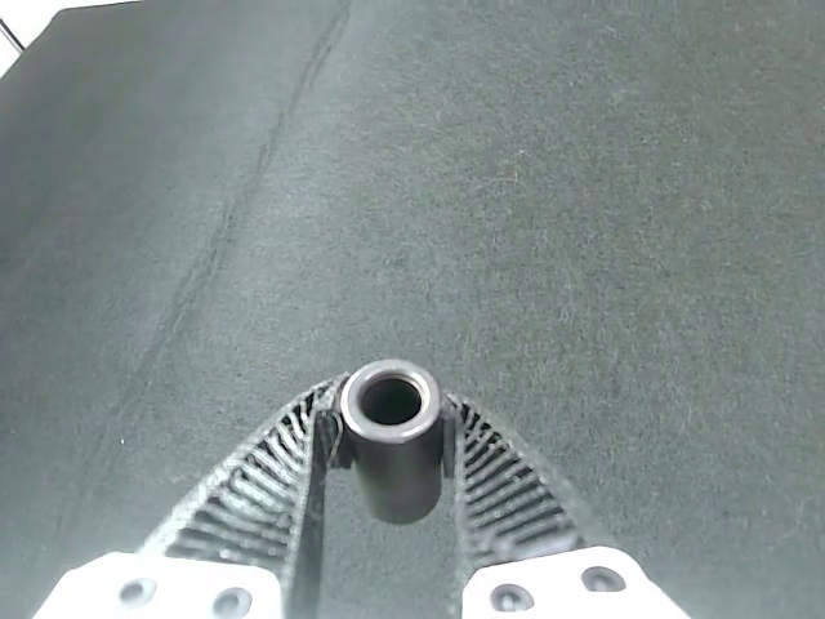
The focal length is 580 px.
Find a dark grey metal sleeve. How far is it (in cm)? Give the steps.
Location: (391, 399)
Opposite edges: (353, 451), (442, 431)
Span in the image = √((442 − 353)² + (451 − 431)²) = 91 px
Actual span ≈ 1.8 cm
Depth = focal length × actual span ÷ span in the image = 580 × 1.8 ÷ 91 = 11.5 cm
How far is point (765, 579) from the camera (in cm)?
16.9
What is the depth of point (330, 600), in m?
0.21
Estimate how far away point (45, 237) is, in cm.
35.6
